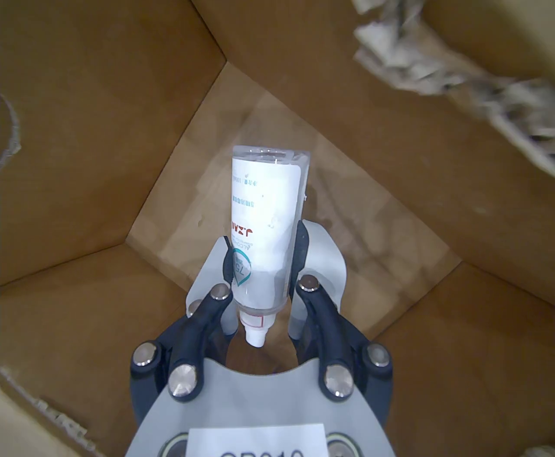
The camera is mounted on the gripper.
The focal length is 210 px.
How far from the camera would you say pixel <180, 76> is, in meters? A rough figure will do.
0.14 m
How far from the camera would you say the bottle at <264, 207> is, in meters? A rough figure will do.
0.09 m
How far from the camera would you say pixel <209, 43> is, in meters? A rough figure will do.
0.14 m
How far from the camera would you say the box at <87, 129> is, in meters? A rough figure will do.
0.11 m
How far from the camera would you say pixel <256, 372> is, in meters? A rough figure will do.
0.21 m
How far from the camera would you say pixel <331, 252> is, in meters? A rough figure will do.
0.10 m
